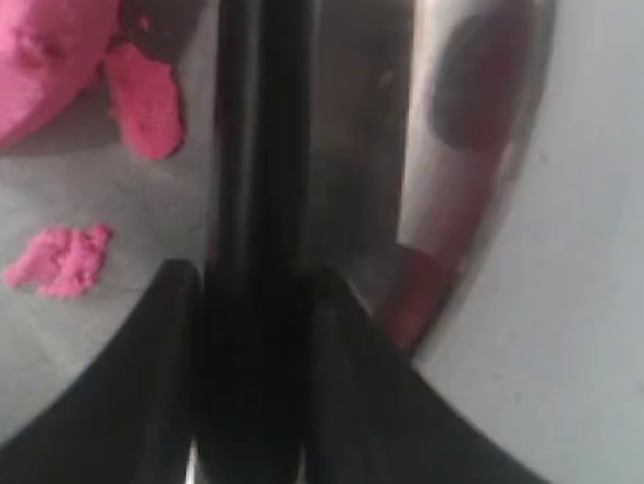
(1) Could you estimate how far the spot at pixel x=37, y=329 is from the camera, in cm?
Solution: Seen from the camera, the spot at pixel x=37, y=329 lies at a depth of 13.4 centimetres.
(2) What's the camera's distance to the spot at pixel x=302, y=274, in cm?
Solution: The spot at pixel x=302, y=274 sits 11.1 centimetres from the camera.
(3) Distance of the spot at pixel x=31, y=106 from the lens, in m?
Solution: Relative to the camera, the spot at pixel x=31, y=106 sits at a depth of 0.113 metres.
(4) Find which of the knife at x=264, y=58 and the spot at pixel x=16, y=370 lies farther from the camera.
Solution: When the knife at x=264, y=58 and the spot at pixel x=16, y=370 are compared by camera distance, the farther is the spot at pixel x=16, y=370.
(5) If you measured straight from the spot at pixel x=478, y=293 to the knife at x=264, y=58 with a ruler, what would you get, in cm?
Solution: Measured point to point, the spot at pixel x=478, y=293 and the knife at x=264, y=58 are 6.7 centimetres apart.
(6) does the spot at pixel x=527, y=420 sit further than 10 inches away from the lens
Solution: No.
